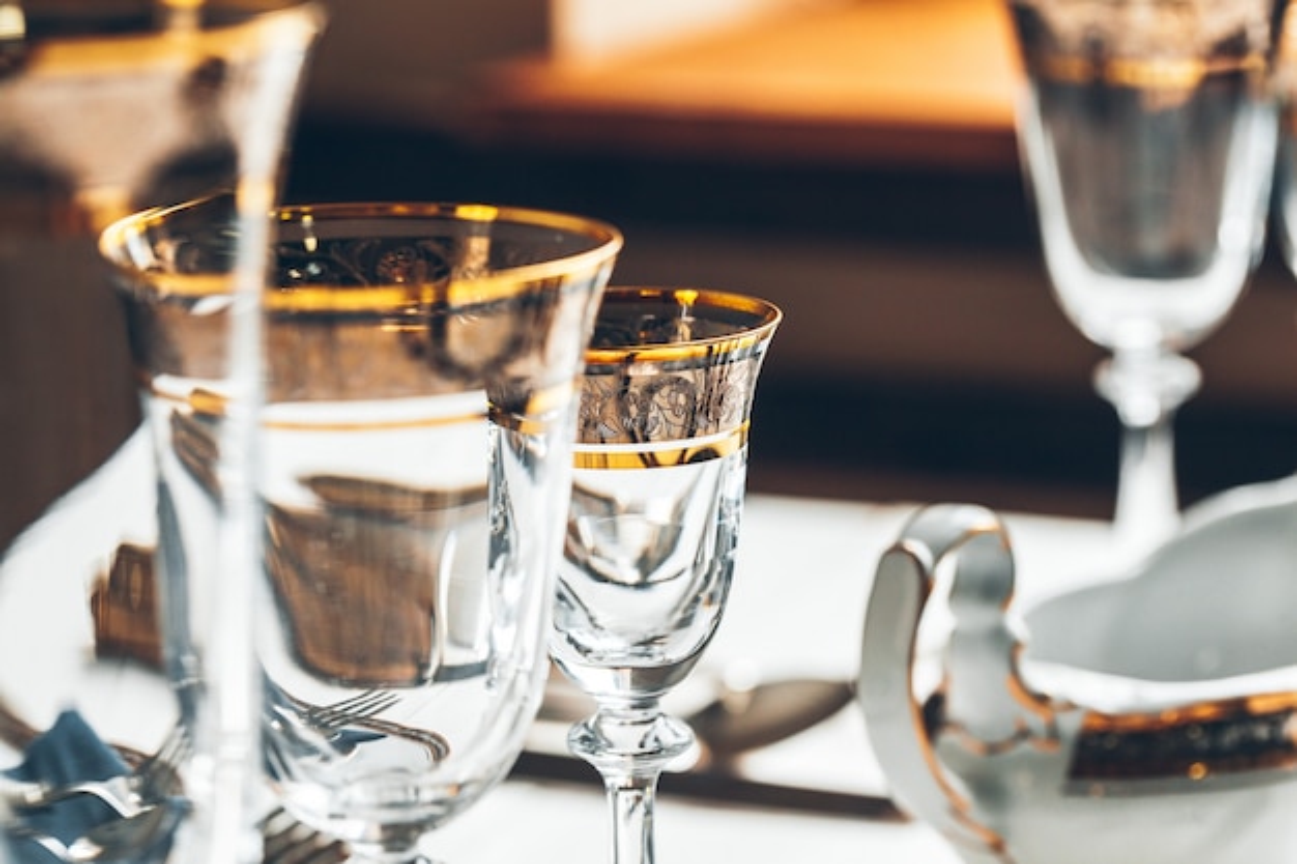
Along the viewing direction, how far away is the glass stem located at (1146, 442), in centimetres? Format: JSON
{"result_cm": 90.3}
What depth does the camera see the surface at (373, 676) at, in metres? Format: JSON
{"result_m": 0.534}
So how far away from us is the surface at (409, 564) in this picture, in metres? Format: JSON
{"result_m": 0.529}
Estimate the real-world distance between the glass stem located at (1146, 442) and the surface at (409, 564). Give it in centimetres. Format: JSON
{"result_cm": 41.5}
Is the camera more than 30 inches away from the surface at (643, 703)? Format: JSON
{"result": false}
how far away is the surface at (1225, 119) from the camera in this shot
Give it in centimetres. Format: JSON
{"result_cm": 85.6}
